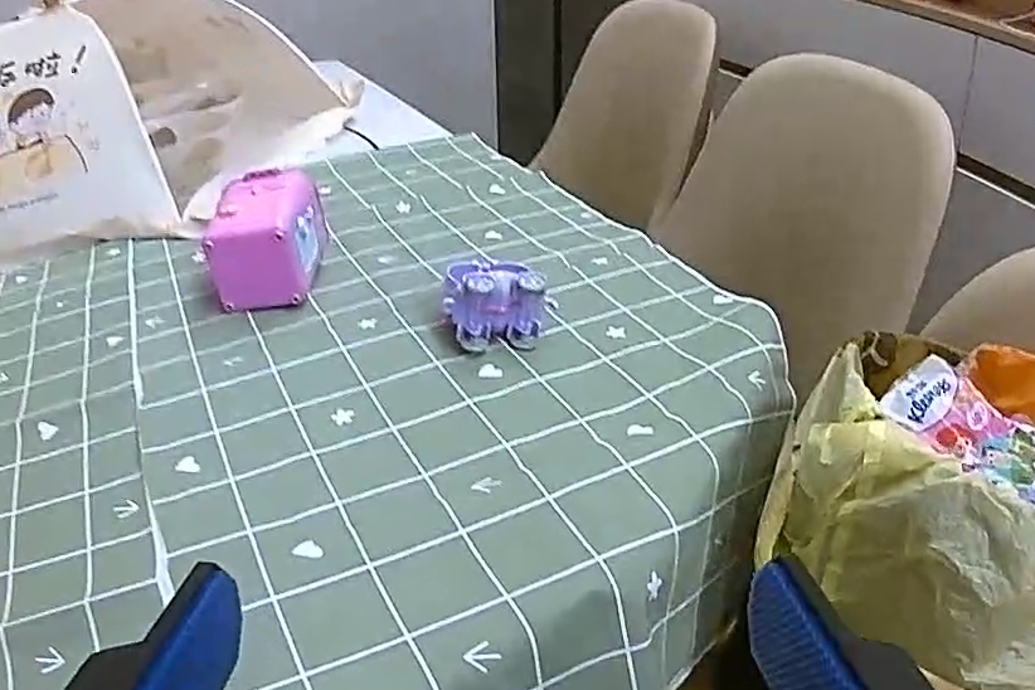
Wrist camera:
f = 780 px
Query: Is the pink box seen at 263,241 neither right of the centre nor in the exact middle of the photo? Answer in JSON.
Result: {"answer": "yes"}
Query: To tow the yellow bag seen at 999,598 closer to the centre of the photo, which side of it should the rope be tied to, right or left? Answer in JSON.
Result: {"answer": "left"}
